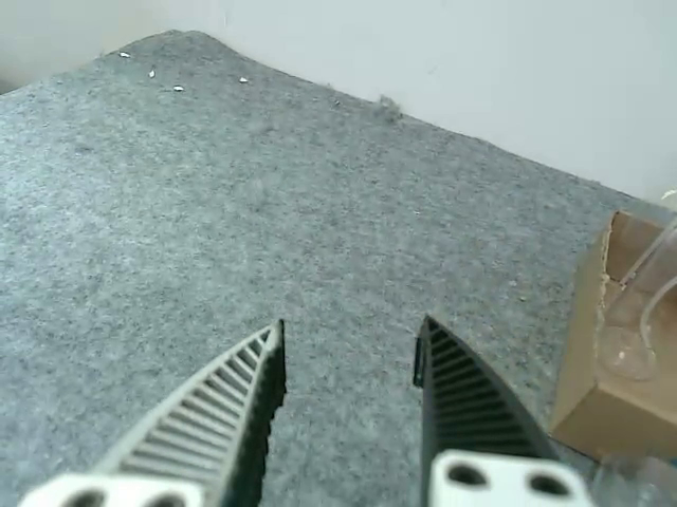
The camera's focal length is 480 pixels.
Which of these two is further from the camera: point 41,440, point 74,314?
1: point 74,314
2: point 41,440
1
farther from camera: point 541,456 or point 371,25?
1: point 541,456
2: point 371,25
2
So how far is point 111,144 from point 49,334?
1: 7.4 in
2: 1.2 in
3: 4.1 in
4: 2.2 in
1
How far apart are point 541,456 and point 41,440 in real space, point to point?
1: 14.3 in
2: 23.4 in
3: 8.7 in
3
Please identify which of point 491,348 and point 111,144 is nearest the camera.
1: point 491,348
2: point 111,144
1
How far back from the lens is point 49,334?
1: 10.0 in
2: 58.0 in
3: 32.3 in
4: 18.0 in
1
